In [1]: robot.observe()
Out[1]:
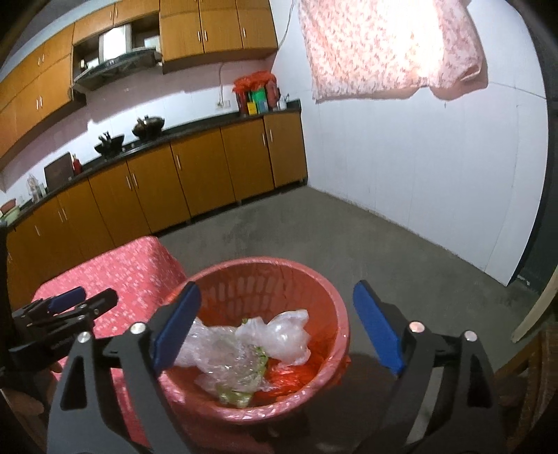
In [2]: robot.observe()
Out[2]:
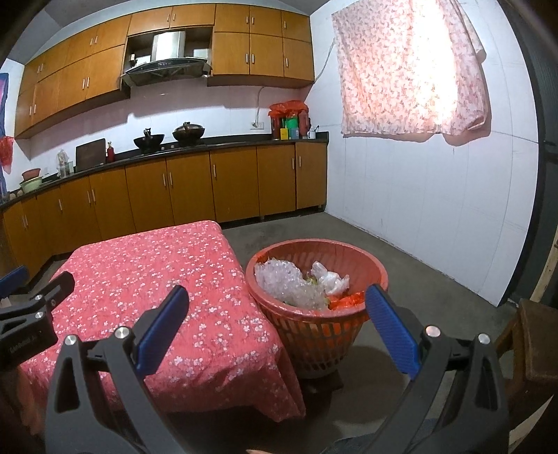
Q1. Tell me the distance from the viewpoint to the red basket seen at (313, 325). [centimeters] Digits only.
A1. 30.0

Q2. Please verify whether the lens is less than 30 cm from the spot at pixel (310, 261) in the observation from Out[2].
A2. no

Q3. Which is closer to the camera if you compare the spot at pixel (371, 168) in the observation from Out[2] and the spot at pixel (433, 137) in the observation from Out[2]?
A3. spot at pixel (433, 137) in the observation from Out[2]

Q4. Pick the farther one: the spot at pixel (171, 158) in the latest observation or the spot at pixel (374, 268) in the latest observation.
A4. spot at pixel (171, 158) in the latest observation

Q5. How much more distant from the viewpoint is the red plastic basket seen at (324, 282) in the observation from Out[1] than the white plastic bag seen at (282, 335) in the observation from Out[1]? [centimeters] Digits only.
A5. 5.1

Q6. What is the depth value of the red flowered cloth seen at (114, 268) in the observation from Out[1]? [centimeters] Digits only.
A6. 41.3

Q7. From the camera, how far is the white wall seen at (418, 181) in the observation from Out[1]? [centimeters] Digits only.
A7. 101.6

